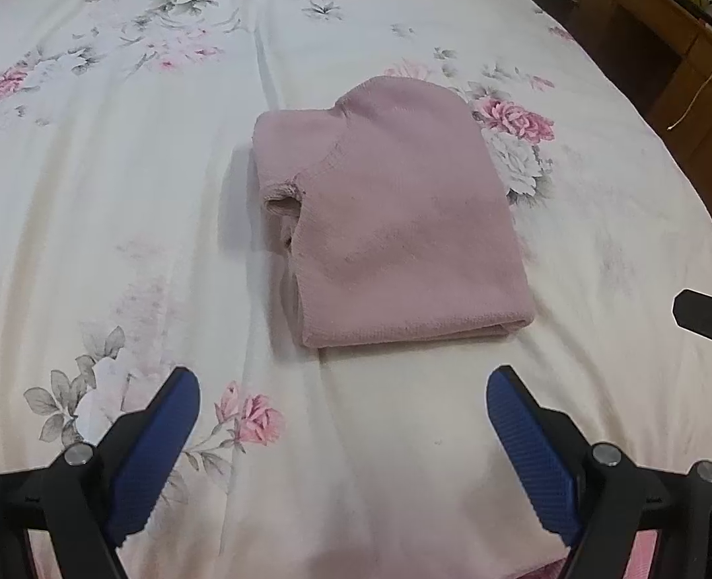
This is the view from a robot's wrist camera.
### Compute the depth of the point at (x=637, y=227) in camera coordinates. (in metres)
0.471 m.

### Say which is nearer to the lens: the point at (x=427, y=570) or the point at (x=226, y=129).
The point at (x=427, y=570).

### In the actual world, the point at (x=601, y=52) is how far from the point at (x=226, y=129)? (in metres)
2.058 m.

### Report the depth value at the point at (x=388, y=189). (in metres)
0.346 m.

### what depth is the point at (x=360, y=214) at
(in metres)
0.334 m.

